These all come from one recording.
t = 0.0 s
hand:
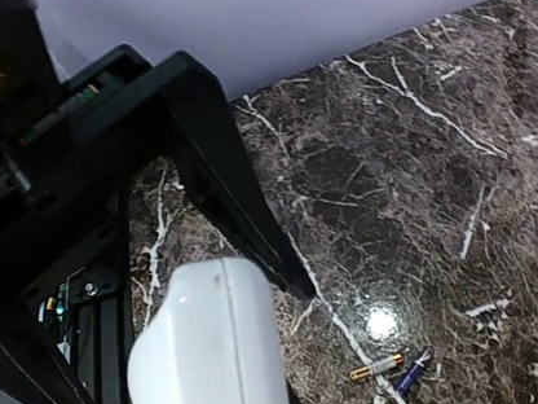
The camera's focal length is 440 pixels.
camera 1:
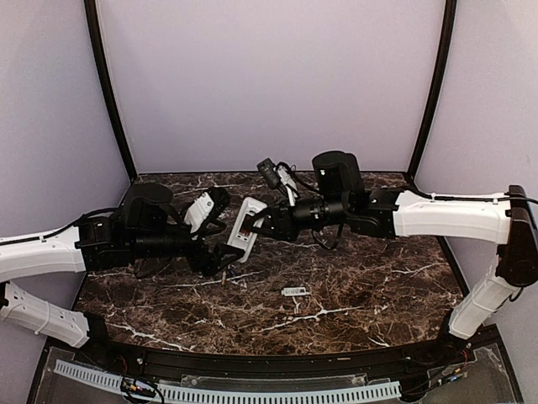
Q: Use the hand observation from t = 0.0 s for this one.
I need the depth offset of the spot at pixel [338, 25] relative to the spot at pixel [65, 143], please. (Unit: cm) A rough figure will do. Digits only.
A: 52
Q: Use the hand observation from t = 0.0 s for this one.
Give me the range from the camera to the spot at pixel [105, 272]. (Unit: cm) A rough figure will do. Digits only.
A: 48
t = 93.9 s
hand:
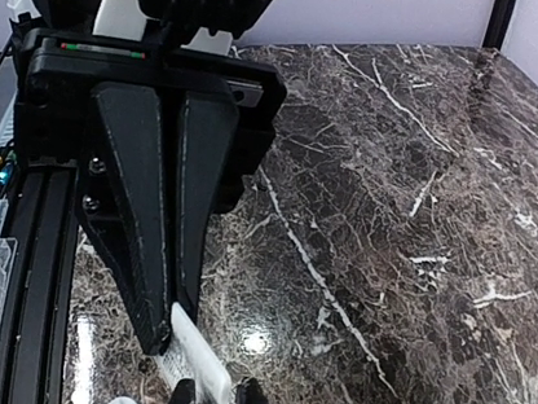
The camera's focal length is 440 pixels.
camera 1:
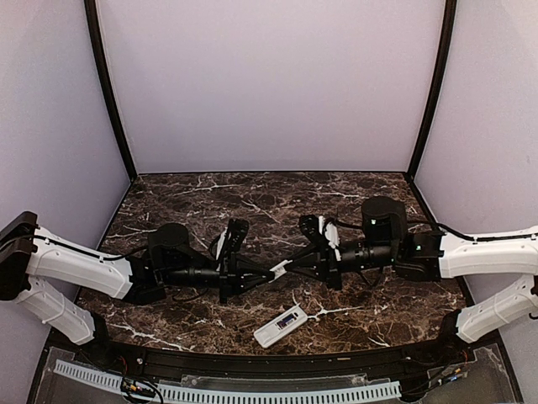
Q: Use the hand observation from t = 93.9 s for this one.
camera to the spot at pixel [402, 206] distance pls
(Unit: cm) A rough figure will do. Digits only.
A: 44
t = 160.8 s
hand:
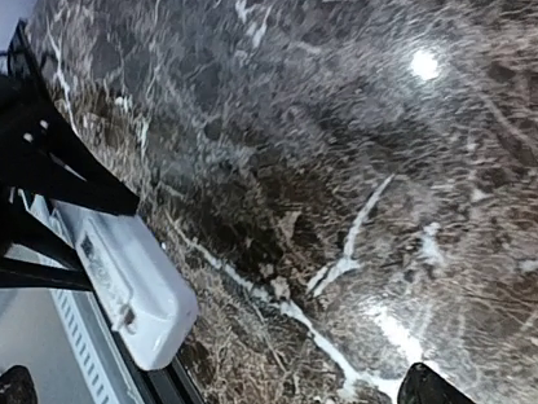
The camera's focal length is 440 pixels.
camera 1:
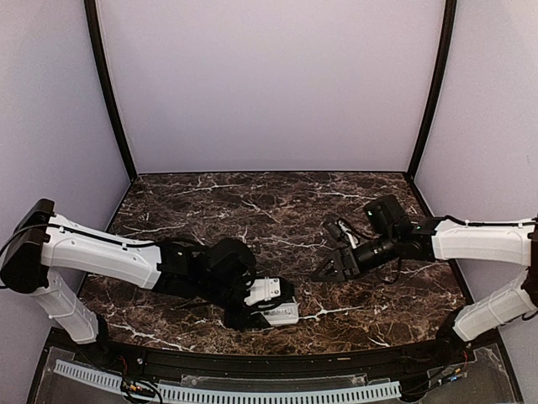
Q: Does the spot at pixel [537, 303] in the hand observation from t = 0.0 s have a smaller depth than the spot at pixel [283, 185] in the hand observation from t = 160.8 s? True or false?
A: False.
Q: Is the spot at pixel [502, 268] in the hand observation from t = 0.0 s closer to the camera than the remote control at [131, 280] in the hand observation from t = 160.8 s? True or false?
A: False.
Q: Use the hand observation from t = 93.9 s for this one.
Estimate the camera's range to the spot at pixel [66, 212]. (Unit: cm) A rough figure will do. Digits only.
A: 40
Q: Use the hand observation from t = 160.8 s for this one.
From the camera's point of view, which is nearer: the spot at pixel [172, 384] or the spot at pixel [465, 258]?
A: spot at pixel [465, 258]
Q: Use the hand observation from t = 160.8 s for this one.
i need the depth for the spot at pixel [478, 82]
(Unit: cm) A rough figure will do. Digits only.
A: 17
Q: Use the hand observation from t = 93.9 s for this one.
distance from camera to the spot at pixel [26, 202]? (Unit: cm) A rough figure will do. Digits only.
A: 40
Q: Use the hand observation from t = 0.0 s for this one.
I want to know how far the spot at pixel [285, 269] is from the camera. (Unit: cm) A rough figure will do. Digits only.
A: 13
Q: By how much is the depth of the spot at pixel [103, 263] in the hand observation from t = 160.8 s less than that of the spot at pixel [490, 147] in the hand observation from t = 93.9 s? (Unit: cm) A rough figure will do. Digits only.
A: 32
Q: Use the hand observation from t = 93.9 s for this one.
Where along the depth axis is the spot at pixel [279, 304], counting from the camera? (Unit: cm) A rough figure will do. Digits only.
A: 35
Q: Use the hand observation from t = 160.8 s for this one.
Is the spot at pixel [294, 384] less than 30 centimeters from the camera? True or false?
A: True.
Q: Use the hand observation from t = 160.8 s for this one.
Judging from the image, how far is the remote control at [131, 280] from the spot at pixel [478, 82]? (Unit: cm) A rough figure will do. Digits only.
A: 18
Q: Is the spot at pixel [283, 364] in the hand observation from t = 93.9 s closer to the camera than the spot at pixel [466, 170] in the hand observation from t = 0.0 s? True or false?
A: True.
